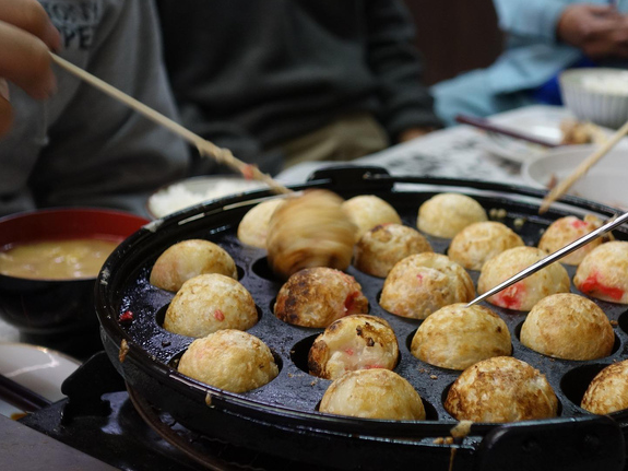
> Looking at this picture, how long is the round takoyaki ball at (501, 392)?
4.2 cm
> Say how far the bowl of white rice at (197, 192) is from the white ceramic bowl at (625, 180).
27.7 cm
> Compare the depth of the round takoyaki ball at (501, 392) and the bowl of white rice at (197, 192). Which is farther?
The bowl of white rice
